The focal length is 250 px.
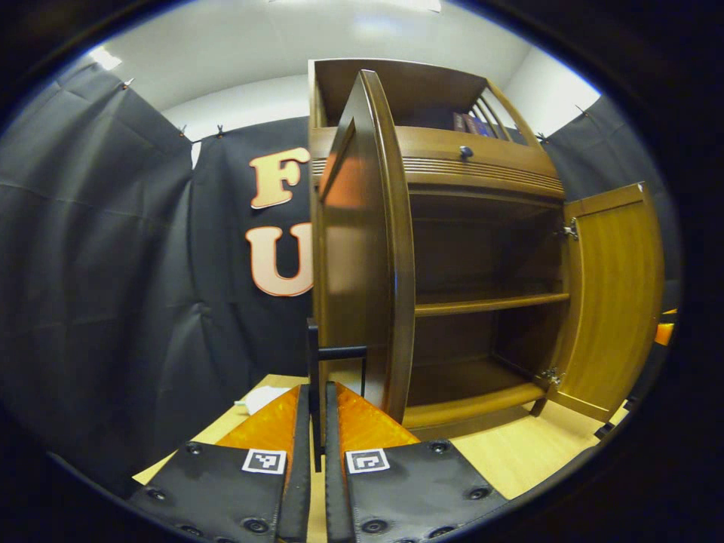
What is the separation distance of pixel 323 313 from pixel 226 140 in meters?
1.21

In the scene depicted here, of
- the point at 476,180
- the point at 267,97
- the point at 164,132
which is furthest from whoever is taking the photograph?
the point at 267,97

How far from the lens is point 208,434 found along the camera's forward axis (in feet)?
1.24

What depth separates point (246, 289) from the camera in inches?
38.18

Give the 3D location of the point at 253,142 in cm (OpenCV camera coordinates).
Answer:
(-50.0, -73.5, 93.9)

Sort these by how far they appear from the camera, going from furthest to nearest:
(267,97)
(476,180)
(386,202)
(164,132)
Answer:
(267,97), (164,132), (476,180), (386,202)

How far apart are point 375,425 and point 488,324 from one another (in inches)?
33.66

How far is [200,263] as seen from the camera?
86.0cm

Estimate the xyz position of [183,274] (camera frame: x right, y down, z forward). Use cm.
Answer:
(-71.3, 1.0, 78.1)

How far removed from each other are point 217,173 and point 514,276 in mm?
1335

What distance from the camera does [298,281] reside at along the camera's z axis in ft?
3.10

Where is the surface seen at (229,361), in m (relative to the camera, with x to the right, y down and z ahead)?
(-0.586, 0.474, 0.907)

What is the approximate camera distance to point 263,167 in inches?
36.57

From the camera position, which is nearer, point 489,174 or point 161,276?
point 489,174

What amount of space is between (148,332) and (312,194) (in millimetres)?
786

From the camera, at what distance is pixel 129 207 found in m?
0.49

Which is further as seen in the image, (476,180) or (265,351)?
(265,351)

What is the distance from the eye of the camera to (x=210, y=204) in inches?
35.99

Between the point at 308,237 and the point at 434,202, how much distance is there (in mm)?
588

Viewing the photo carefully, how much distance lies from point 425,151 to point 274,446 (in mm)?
492

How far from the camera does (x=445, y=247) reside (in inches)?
30.22

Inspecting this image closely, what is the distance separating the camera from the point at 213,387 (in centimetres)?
79.5

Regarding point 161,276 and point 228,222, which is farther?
point 228,222
